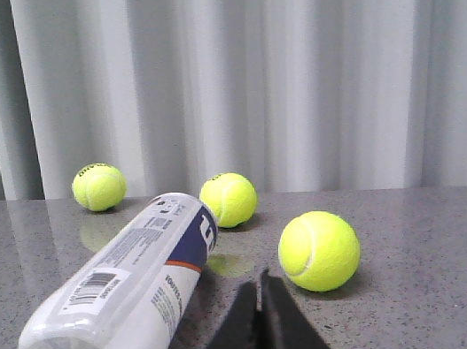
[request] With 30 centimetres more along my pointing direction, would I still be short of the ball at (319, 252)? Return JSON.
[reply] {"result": false}
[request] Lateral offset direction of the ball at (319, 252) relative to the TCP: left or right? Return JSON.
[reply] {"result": "right"}
